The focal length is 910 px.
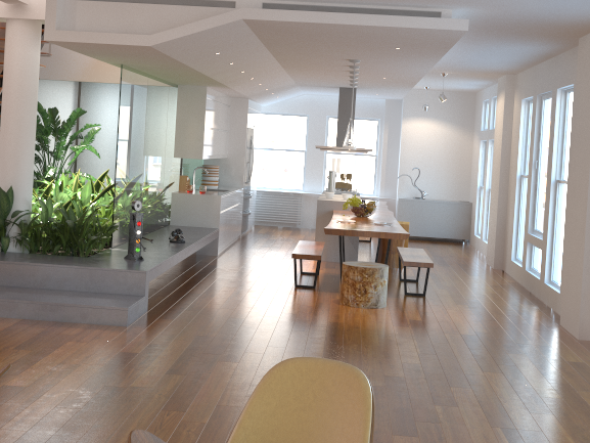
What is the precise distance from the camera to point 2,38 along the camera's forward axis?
39.1 feet

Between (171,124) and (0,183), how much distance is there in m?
3.62

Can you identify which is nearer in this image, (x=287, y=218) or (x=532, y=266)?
(x=532, y=266)

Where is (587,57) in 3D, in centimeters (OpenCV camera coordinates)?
(264, -148, 810)

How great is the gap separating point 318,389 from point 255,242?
35.5 feet

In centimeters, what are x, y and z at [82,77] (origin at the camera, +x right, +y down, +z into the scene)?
(-302, -205, 1276)

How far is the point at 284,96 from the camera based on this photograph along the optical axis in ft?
52.9

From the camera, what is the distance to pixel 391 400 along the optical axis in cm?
567

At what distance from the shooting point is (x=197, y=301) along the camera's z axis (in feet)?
28.6

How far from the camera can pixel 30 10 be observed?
27.6ft

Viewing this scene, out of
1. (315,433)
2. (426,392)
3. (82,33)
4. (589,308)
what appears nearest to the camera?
(315,433)

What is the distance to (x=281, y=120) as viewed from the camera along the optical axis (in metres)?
17.3

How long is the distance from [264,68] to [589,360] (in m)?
5.48

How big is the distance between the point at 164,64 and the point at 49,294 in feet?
8.65

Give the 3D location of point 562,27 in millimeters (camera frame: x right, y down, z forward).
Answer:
(2330, -1689, 7798)

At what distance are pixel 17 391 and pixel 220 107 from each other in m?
8.50

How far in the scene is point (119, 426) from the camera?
4.85m

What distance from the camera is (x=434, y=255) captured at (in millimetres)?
13977

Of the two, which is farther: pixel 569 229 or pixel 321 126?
pixel 321 126

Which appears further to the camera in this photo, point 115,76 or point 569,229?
point 115,76

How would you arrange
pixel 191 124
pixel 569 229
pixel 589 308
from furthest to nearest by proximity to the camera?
1. pixel 191 124
2. pixel 569 229
3. pixel 589 308

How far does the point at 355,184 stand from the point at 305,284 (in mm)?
7308

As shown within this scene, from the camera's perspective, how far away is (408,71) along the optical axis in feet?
35.7
